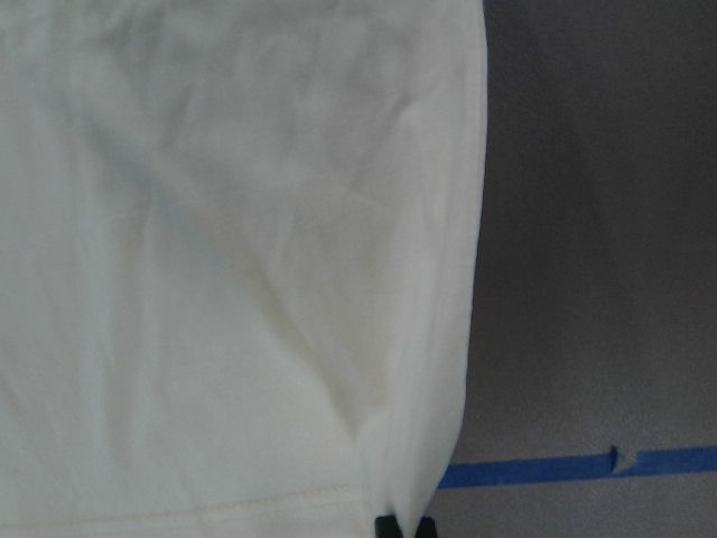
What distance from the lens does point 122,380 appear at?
0.699 feet

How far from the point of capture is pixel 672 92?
0.556 feet

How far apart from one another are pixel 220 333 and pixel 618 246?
5.94 inches

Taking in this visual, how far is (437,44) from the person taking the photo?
0.572 ft

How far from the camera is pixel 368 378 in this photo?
19.7cm

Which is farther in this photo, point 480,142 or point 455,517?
point 455,517

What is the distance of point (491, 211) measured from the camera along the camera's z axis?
0.604 ft

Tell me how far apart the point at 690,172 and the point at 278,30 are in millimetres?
148

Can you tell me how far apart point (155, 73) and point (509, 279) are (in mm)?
149

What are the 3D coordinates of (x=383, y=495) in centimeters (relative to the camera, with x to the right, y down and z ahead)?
(0.8, 7.6, 17.1)

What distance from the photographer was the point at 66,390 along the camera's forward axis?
218 mm

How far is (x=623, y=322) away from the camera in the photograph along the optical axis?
185mm

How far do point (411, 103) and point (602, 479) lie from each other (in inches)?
6.19

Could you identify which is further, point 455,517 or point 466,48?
point 455,517

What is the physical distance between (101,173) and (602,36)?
0.606 feet

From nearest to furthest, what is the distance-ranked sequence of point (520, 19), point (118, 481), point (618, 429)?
point (520, 19) → point (618, 429) → point (118, 481)

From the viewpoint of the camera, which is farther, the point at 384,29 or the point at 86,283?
the point at 86,283

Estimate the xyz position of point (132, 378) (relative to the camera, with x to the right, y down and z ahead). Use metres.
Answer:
(-0.093, 0.045, 0.212)

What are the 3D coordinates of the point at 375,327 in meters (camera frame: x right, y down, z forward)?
(0.006, 0.023, 0.194)

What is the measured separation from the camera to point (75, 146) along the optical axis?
0.647 feet

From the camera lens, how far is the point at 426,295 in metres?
0.185

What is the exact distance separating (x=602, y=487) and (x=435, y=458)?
8.0 centimetres

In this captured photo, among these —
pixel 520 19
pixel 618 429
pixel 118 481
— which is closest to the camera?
pixel 520 19
